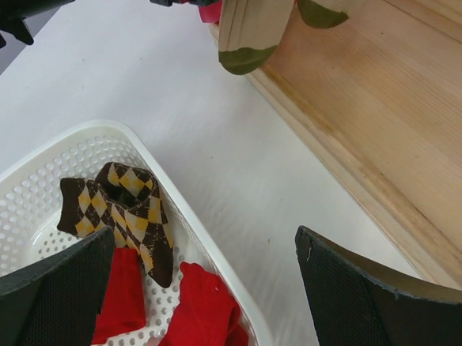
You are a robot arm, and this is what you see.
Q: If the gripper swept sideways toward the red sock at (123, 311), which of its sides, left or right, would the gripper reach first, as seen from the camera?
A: Right.
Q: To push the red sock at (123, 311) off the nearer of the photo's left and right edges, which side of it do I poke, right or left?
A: Right.
